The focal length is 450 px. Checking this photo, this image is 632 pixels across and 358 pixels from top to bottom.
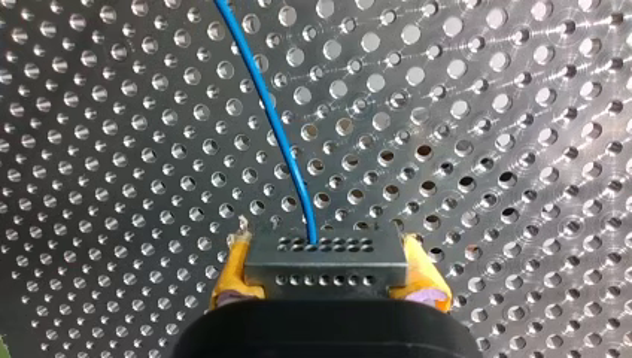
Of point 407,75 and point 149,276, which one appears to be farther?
point 149,276

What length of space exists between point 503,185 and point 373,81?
0.088 m

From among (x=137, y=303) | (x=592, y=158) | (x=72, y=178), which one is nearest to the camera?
(x=592, y=158)

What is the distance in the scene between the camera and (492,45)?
218mm

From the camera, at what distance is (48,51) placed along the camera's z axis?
262 millimetres

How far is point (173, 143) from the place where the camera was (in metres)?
0.265

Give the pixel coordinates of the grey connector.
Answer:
[328, 257]

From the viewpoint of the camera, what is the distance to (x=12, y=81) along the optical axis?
0.273 m

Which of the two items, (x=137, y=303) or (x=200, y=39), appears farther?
(x=137, y=303)

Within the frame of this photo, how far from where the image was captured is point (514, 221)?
0.796 ft

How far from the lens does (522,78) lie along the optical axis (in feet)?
0.724

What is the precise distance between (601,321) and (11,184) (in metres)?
0.371

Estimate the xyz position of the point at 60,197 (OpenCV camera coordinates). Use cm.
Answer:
(-16.7, 0.4, 29.2)

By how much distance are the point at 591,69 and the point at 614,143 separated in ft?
0.130

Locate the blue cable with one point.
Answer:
[272, 118]

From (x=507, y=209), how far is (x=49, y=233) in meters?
0.289

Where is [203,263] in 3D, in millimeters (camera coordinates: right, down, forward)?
(-73, 46, 288)

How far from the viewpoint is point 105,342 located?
324mm

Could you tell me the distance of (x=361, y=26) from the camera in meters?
0.226
